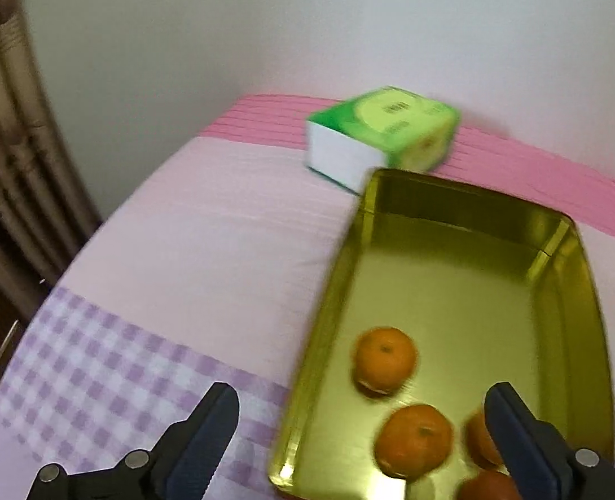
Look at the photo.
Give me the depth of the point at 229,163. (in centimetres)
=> Approx. 37.2 centimetres
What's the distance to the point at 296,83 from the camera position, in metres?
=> Approx. 0.483 metres
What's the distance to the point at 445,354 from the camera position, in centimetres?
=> Approx. 20.4 centimetres
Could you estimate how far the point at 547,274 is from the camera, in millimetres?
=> Approx. 241 millimetres
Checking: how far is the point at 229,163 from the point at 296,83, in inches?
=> Approx. 7.9 inches
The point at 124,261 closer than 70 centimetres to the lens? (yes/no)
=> Yes
